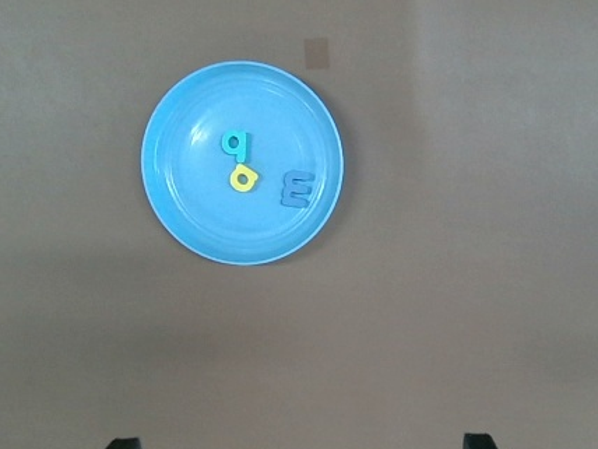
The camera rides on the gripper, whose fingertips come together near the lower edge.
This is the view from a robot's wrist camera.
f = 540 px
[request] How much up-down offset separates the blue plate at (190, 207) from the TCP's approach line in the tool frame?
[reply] Looks like 6.2 cm up.
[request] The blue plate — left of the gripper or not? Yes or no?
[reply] Yes
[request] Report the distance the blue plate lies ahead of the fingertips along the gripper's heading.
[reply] 39.7 cm or so.
